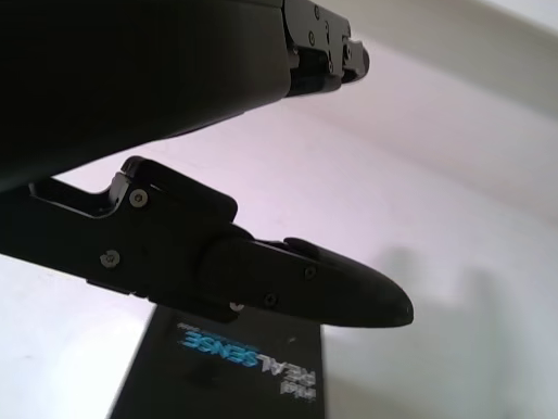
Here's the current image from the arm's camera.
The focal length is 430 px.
* **nearest pick (the point at (517, 60), the point at (14, 280)):** the point at (14, 280)
* **estimated depth of the point at (455, 263):** 0.37 m
* **depth at the point at (543, 76):** 0.39 m
* **the point at (356, 27) depth value:** 0.39 m
* **distance from camera to the point at (360, 183):** 0.39 m
